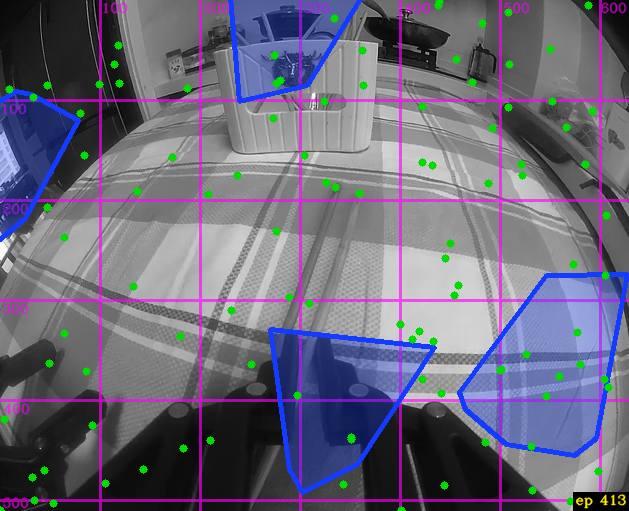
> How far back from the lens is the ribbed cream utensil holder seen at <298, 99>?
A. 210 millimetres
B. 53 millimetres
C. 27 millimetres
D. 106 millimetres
A.
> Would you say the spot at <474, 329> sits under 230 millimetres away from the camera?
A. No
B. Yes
B.
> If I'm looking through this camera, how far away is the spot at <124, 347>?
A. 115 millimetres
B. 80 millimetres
A.
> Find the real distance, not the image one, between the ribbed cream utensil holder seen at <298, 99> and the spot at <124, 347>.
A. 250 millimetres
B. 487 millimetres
A.
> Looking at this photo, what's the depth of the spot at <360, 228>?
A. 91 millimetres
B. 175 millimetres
B.
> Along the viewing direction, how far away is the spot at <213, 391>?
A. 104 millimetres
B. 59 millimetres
A.
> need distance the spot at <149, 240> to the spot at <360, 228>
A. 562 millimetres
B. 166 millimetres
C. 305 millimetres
B.
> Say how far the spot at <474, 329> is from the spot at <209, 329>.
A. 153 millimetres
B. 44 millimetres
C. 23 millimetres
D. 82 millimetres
A.
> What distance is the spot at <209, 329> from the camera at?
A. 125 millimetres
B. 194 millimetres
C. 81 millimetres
A.
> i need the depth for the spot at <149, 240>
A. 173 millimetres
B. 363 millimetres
A.
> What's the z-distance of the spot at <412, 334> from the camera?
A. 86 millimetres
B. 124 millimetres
B.
